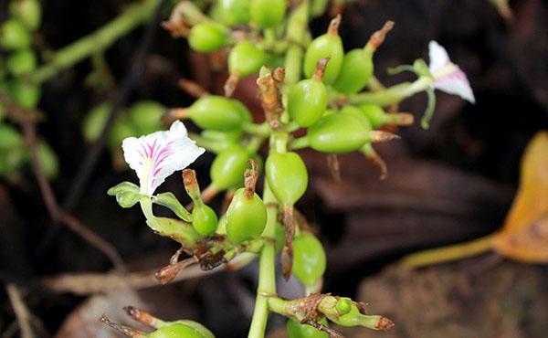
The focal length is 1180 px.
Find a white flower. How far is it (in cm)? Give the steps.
Location: (160, 155)
Edge pixels: (131, 168), (192, 140)
Size in pixels = √((192 - 131)² + (168 - 140)²) = 67 px
Real size ≈ 1.6 cm
Depth = focal length · real size / size in pixels = 1180 · 1.6 / 67 = 28.2 cm
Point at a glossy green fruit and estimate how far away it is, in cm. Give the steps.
Location: (218, 113)
Edge pixels: (186, 110), (249, 116)
Size in pixels = √((249 - 186)² + (116 - 110)²) = 63 px
Real size ≈ 1.8 cm
Depth = focal length · real size / size in pixels = 1180 · 1.8 / 63 = 33.7 cm
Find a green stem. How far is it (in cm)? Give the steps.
Location: (390, 93)
Edge pixels: (337, 100), (431, 84)
Size in pixels = √((431 - 337)² + (100 - 84)²) = 95 px
Real size ≈ 2.8 cm
Depth = focal length · real size / size in pixels = 1180 · 2.8 / 95 = 34.8 cm
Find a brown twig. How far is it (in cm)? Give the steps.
Location: (114, 281)
Edge pixels: (45, 285), (222, 269)
Size in pixels = √((222 - 45)² + (285 - 269)²) = 178 px
Real size ≈ 6.4 cm
Depth = focal length · real size / size in pixels = 1180 · 6.4 / 178 = 42.4 cm
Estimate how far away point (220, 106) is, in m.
0.329
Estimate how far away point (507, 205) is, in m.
0.459
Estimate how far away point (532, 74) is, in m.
0.461
